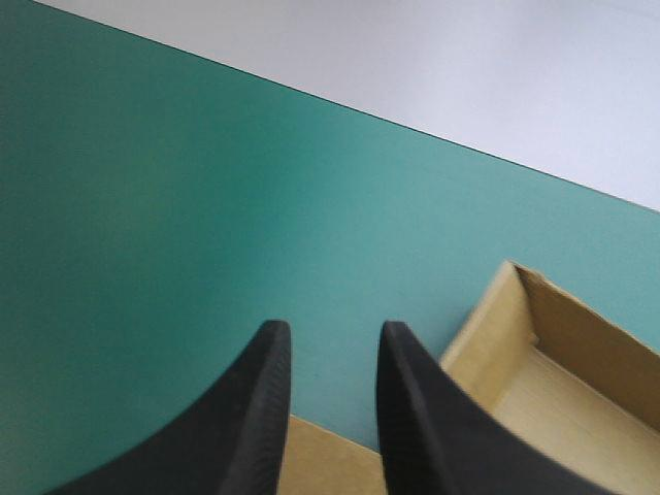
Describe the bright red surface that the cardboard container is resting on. The surface around the cardboard container is teal-green, not bright red.
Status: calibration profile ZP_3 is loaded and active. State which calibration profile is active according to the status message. The active calibration profile is ZP_3.
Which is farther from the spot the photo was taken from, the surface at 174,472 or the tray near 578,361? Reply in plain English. Depth comparison of the surface at 174,472 and the tray near 578,361: the farther is the tray near 578,361.
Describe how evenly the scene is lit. Unevenly, darker towards the left
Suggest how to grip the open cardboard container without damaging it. Pinch one wall gently.
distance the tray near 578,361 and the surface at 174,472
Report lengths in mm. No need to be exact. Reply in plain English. The distance separating the tray near 578,361 and the surface at 174,472 is roughly 473 mm.
